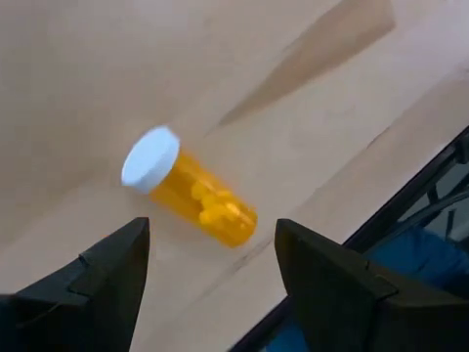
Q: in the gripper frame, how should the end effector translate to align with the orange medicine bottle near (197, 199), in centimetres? 0.7 cm left, then 0.1 cm up
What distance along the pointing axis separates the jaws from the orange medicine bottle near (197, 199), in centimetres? 2.6 cm
